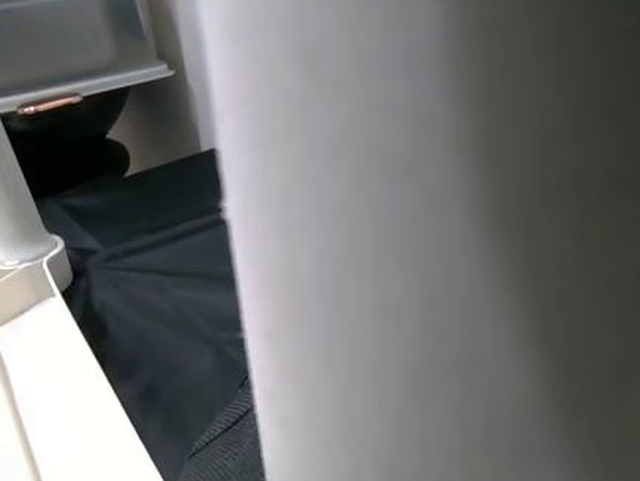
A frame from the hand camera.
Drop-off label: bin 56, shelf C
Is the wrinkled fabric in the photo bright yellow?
No, it's dark, nearly black
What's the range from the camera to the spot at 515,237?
~4.2 cm.
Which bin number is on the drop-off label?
Bin 56
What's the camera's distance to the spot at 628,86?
~3.7 cm.
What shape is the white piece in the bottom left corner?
Flat with a straight, slanted edge
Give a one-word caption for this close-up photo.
Obstructed
